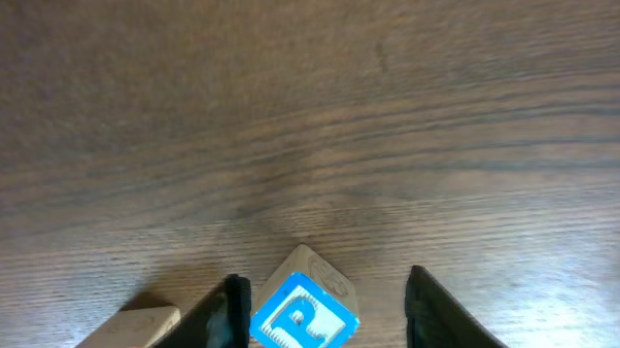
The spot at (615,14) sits 12.8 centimeters from the camera.
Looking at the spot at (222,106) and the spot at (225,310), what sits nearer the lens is the spot at (225,310).
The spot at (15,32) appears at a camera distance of 14.1 centimeters.
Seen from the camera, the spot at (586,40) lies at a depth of 13.0 centimeters.
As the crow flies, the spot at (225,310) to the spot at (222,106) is 9.1 centimeters.
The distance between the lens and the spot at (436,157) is 13.7 centimeters.
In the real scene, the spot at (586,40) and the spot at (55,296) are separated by 25.2 centimeters, point to point.
